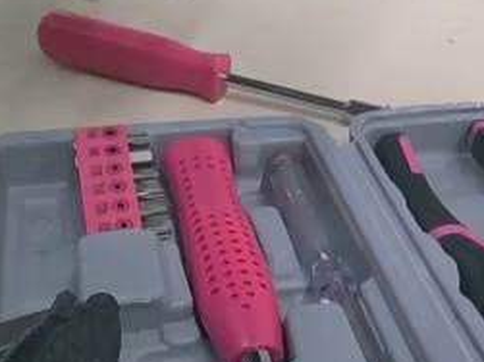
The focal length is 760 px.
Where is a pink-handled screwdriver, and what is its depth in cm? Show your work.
Pixel: (132, 54)
Endpoints: (199, 96), (211, 52)
Apparent size = √((211 − 199)² + (96 − 52)²) = 46 px
Real size ≈ 2.0 cm
Depth = focal length × real size ÷ apparent size = 760 × 2.0 ÷ 46 = 33.0 cm
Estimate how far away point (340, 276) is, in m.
0.220
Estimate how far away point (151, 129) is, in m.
0.256
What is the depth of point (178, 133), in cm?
25.7
